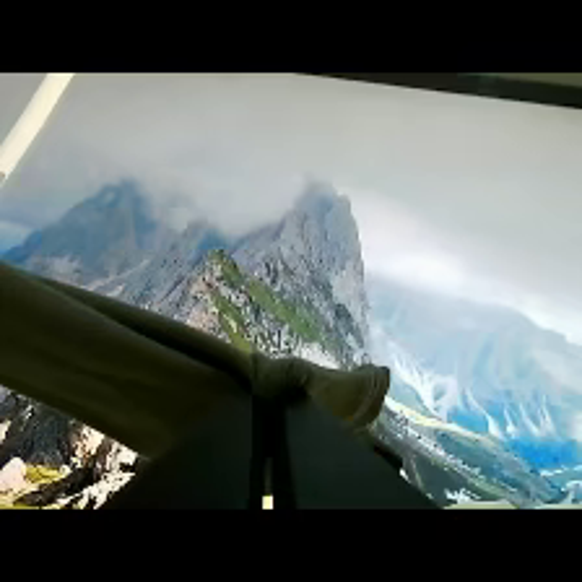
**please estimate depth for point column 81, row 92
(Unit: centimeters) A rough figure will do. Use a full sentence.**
The depth of point column 81, row 92 is 113 centimeters.

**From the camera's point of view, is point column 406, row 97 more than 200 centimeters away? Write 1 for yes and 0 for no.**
0

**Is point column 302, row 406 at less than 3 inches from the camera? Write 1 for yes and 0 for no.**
0

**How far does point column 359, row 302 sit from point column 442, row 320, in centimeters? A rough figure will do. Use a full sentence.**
The real-world distance between point column 442, row 320 and point column 359, row 302 is approximately 12 centimeters.

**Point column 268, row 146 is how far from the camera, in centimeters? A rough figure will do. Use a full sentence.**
The estimated depth of point column 268, row 146 from the camera is 102 centimeters.

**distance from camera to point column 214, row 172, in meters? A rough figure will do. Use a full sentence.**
Looking through the camera, point column 214, row 172 is about 1.00 meters away.

